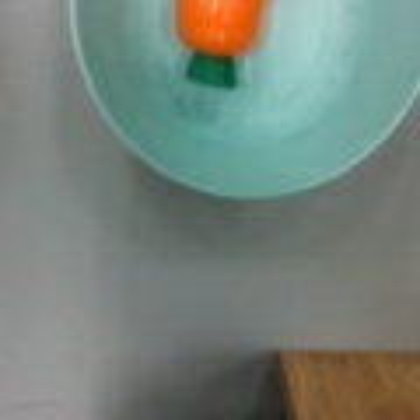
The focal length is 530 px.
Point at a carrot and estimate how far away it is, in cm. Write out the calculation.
Location: (218, 26)
Edges: (183, 43), (253, 43)
Apparent span = 253 − 183 = 70 px
True span ≈ 2.7 cm
Depth = focal length × true span / apparent span = 530 × 2.7 / 70 = 20.4 cm
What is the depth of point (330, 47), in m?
0.232
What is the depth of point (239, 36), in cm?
20.2
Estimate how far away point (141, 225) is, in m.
0.256
